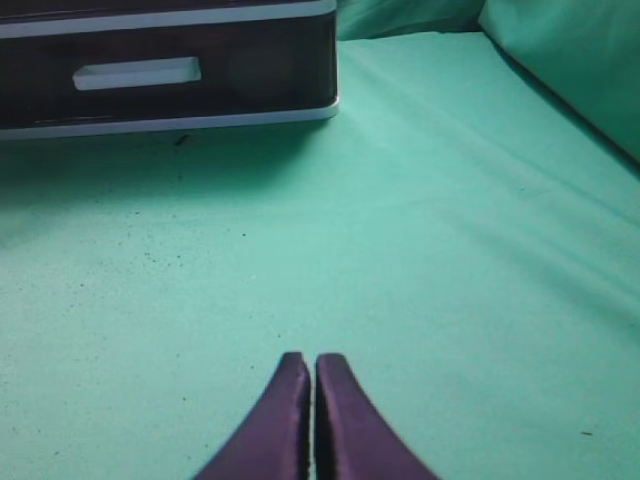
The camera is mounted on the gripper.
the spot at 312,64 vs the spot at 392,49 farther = The spot at 392,49
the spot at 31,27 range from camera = 42 cm
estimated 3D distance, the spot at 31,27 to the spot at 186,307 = 27 cm
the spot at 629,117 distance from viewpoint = 40 cm
